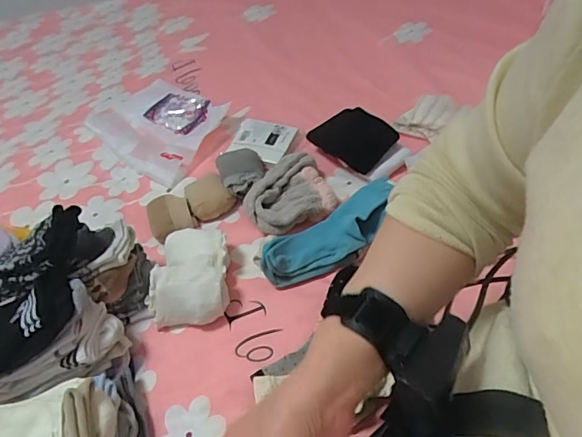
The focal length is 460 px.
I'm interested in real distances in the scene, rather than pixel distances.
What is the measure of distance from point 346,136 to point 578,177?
1.743 feet

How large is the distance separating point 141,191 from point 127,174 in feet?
0.18

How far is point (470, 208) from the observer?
0.35 m

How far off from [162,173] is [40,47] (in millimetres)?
532

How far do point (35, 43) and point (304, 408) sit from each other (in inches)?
41.87

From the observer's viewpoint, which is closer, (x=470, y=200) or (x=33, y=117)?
(x=470, y=200)

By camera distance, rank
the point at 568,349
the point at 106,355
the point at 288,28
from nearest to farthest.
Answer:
the point at 568,349
the point at 106,355
the point at 288,28

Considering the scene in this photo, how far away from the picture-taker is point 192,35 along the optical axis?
1.01 meters

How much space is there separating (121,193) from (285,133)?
0.927 ft

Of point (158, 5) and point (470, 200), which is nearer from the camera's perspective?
point (470, 200)

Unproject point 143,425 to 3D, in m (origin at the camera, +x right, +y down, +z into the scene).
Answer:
(-0.157, 0.220, 0.488)

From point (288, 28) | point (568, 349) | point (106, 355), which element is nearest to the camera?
point (568, 349)

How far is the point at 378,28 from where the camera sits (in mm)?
1198

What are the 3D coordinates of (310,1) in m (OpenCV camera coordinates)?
(0.045, -0.507, 1.072)

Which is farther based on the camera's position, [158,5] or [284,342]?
[158,5]

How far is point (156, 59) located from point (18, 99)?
28.1 cm

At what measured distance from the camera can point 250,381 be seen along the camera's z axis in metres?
0.52

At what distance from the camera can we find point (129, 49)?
1007 mm

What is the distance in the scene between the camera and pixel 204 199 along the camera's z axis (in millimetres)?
678

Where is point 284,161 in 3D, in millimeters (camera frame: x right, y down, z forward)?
(-10, -82, 667)

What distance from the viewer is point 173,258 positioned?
23.95 inches

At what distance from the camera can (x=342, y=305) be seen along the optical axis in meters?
0.34

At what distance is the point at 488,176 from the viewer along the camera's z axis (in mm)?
322
